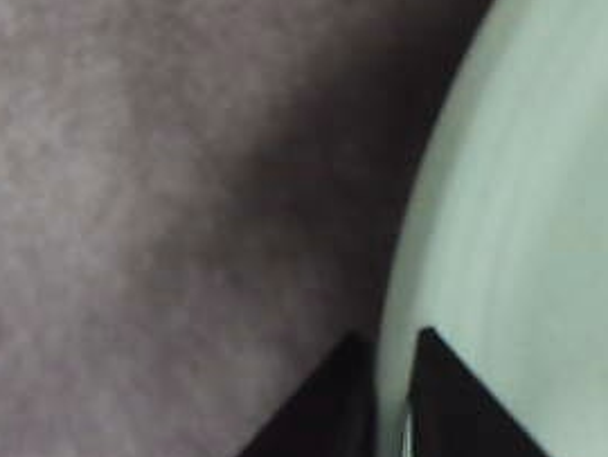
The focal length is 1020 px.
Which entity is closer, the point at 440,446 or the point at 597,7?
the point at 440,446

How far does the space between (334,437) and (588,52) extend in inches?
2.31

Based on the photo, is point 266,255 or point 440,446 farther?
point 266,255

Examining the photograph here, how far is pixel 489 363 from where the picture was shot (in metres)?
0.130

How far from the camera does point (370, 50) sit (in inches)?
5.03

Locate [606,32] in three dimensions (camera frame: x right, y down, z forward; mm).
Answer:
(38, -24, 124)

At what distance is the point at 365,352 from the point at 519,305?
2.4 cm

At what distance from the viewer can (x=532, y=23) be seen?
4.66 inches

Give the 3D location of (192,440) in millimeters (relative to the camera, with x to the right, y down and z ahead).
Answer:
(-14, 27, 139)

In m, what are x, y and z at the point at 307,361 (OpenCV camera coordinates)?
(0.001, 0.018, 0.138)

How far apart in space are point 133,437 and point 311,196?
0.039 m

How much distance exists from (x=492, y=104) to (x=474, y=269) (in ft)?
0.068

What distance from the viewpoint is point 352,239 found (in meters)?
0.135

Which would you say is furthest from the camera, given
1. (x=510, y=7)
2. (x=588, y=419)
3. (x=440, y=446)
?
(x=588, y=419)

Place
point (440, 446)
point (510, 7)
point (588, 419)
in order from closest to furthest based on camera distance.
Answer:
point (440, 446), point (510, 7), point (588, 419)

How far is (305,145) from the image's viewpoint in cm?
13.0

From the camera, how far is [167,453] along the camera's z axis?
139 mm

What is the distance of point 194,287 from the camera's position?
133mm

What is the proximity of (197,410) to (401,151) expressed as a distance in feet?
0.141

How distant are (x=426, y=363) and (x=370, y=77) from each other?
0.124 ft

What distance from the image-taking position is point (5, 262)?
12.8 cm

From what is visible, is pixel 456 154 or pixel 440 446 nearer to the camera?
pixel 440 446

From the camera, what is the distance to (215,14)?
12.4cm
